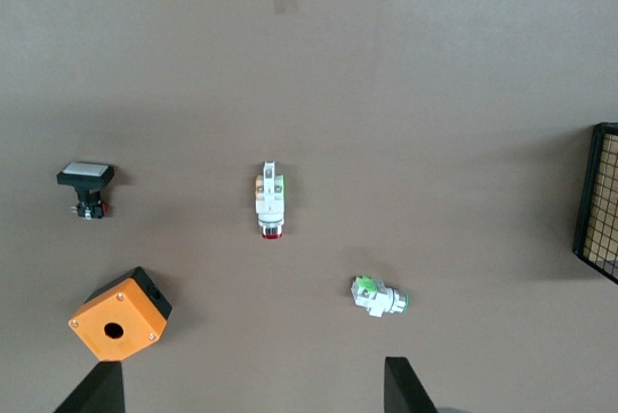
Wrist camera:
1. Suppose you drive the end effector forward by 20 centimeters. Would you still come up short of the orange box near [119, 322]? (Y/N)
Y
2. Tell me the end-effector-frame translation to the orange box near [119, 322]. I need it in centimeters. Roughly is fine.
Left by 17 centimeters, down by 10 centimeters, forward by 31 centimeters
